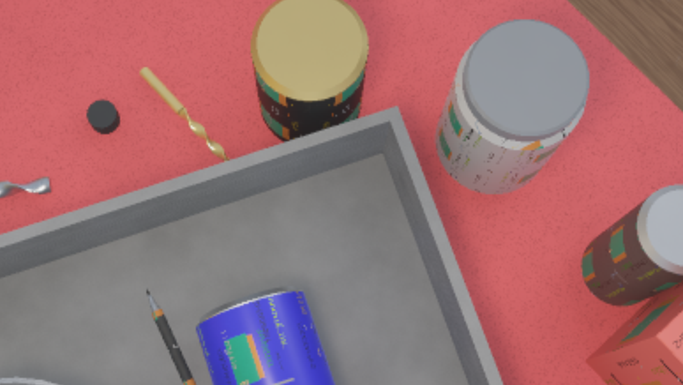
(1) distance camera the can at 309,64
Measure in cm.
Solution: about 62.6cm
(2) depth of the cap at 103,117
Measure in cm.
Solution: about 71.3cm
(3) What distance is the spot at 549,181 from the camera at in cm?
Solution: about 72.5cm
